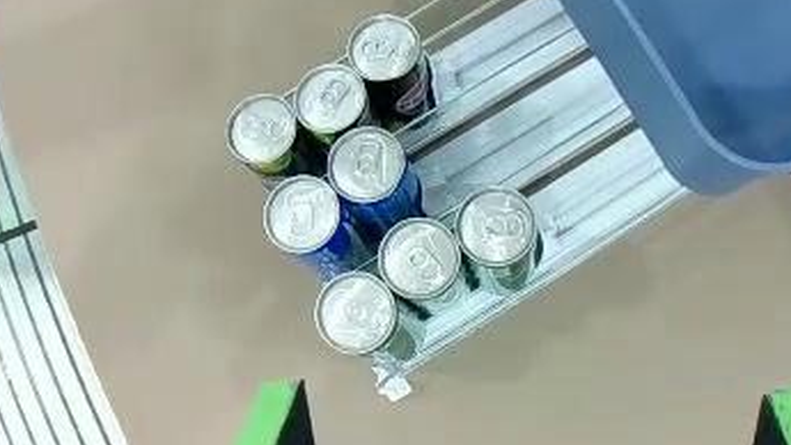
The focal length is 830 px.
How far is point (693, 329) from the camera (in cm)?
63.7
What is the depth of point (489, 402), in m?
0.627
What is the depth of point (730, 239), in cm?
65.6
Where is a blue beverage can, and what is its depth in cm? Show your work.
Location: (372, 173)
Edge pixels: (343, 198), (407, 160)
Apparent span = sqrt((407 - 343)^2 + (198 - 160)^2) = 74 px
Real span: about 4.9 cm
Depth = focal length * real span / apparent span = 830 * 4.9 / 74 = 55.0 cm
